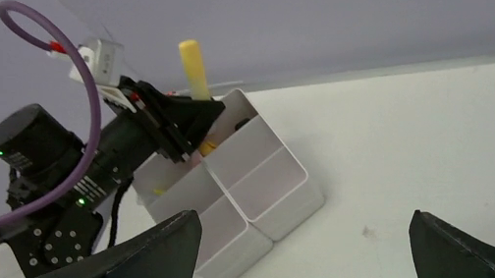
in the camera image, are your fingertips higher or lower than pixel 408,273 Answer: higher
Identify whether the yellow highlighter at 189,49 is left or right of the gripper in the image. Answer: left
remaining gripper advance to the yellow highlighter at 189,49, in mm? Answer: 299
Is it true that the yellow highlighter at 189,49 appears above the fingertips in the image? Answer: yes
